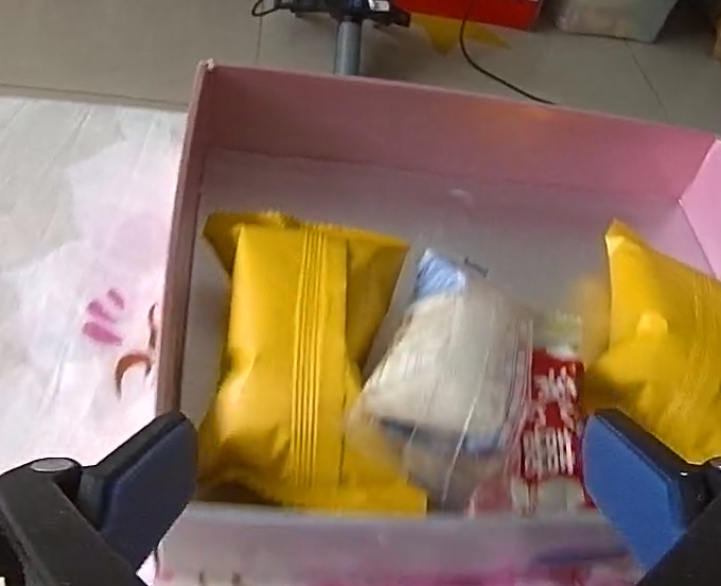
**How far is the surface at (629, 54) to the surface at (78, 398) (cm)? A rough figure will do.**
I'd say 112 centimetres.

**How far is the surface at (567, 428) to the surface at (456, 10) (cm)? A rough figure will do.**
I'd say 97 centimetres.

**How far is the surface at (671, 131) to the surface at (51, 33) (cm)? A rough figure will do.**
I'd say 80 centimetres.

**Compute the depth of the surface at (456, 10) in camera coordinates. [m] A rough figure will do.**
Roughly 1.08 metres from the viewpoint.

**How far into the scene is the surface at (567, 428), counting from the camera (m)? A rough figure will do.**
The surface at (567, 428) sits about 0.22 metres away.

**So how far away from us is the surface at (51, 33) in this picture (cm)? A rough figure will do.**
It's 90 centimetres away.

